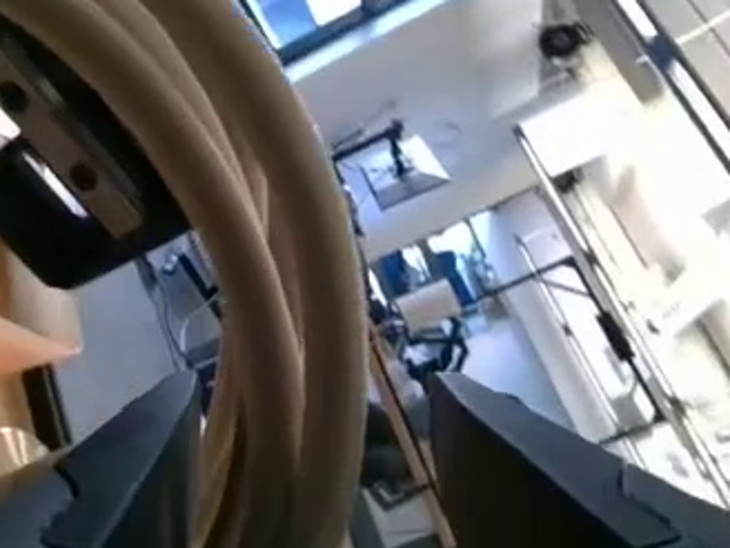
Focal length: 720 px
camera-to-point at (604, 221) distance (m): 5.10
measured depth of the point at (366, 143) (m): 3.69
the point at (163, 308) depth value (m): 3.38
